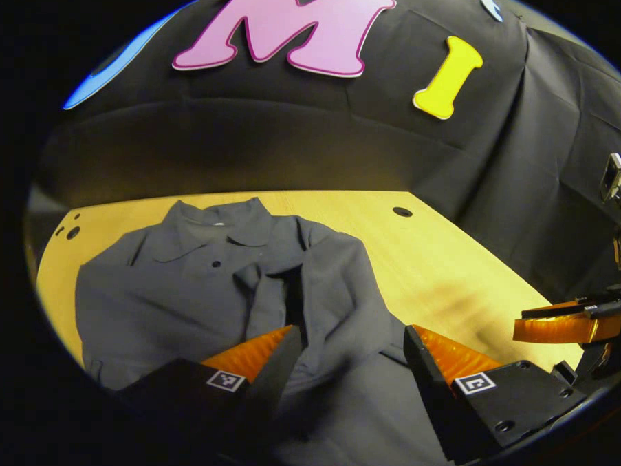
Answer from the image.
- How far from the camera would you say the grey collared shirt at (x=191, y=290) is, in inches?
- The depth is 9.9 in.
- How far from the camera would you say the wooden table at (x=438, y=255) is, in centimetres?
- Approximately 39.3 cm.
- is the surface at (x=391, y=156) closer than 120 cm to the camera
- Yes
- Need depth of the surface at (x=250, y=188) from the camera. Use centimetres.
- It's 48.1 cm away.
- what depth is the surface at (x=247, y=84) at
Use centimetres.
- It's about 29.2 cm away.
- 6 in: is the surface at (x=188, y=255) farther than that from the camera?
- Yes
